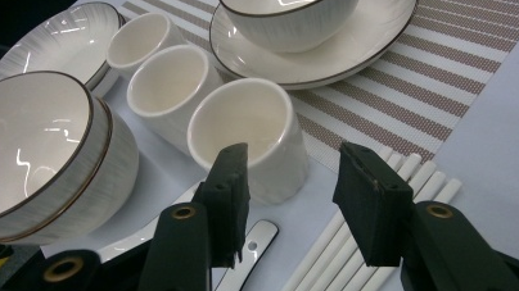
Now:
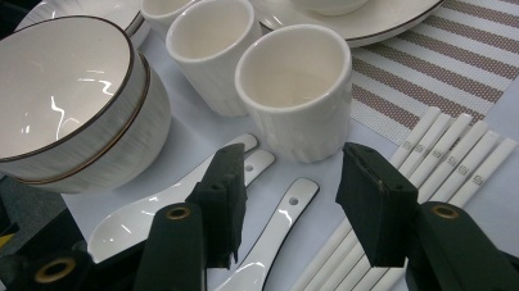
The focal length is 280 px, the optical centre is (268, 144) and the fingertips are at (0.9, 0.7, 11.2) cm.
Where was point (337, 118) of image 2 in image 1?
[290, 161]
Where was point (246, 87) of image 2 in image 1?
[196, 144]
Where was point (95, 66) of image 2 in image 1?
[61, 115]
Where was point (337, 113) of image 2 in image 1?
[289, 156]
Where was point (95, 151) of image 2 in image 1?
[62, 204]
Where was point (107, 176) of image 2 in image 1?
[71, 228]
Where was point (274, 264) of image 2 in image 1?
out of view
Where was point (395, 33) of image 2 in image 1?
[351, 74]
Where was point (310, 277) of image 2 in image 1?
out of view
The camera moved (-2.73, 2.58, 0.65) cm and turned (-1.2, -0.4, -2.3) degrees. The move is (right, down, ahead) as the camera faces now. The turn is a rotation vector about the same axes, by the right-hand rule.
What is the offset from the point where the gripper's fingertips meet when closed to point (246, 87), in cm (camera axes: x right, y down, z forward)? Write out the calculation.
In image 1: (196, 144)
Lens distortion: small
With the camera's turn undone = (196, 144) rotated by (1.2, 0.4, 2.3) degrees = (198, 135)
Disparity in x = 198 − 246 = -48 px
Pixels from centre = 198 − 268 = -70 px
Depth = (focal length × move right − pixels from centre × move ahead) ÷ disparity = (280 × (-2.73) − (-70) × 0.65) ÷ (-48) = (-764.4 − (-45.5)) ÷ (-48) = -718.9 ÷ (-48) = 15.0 cm
Right of the camera = (x − centre x) × depth ÷ focal length = (246 − 268) × 15.0 ÷ 280 = -1.2 cm
Down from the camera = (y − centre y) × depth ÷ focal length = (87 − 144) × 15.0 ÷ 280 = -3.1 cm
Offset = (right, down, depth) − fingertips = (-1.2, -3.1, 15.0) − (0.9, 0.7, 11.2) = (-2.1, -3.8, 3.8) cm
Between the fingers? no
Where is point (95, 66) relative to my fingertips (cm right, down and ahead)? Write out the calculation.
In image 1: (61, 115)
Lens distortion: small
With the camera's turn undone = (61, 115) rotated by (1.2, 0.4, 2.3) degrees = (65, 101)
Disparity in y = 101 − 66 = 35 px
Pixels from centre = 101 − 144 = -43 px
Depth = (focal length × move down − pixels from centre × move ahead) ÷ disparity = (280 × 2.58 − (-43) × 0.65) ÷ 35 = (722.4 − (-27.95)) ÷ 35 = 750.35 ÷ 35 = 21.4 cm
Right of the camera ≈ -13.3 cm
Down from the camera ≈ -6.1 cm
Offset = (right, down, depth) − fingertips = (-13.3, -6.1, 21.4) − (0.9, 0.7, 11.2) = (-14.2, -6.8, 10.2) cm
Between the fingers? no
